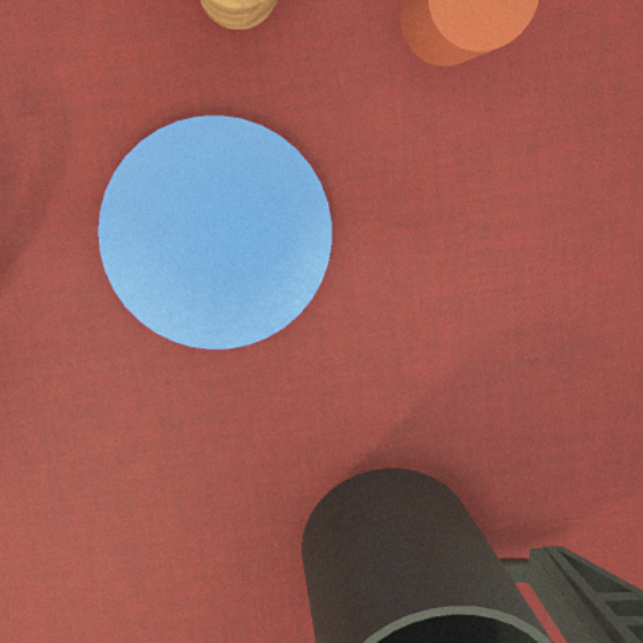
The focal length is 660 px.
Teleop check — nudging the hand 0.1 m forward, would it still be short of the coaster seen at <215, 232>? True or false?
true

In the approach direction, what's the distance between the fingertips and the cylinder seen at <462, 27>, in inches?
about 6 in

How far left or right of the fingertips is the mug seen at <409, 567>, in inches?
2 in right

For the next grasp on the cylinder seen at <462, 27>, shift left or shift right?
right

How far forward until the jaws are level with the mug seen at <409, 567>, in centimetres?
about 10 cm

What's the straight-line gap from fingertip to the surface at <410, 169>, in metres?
about 0.19 m

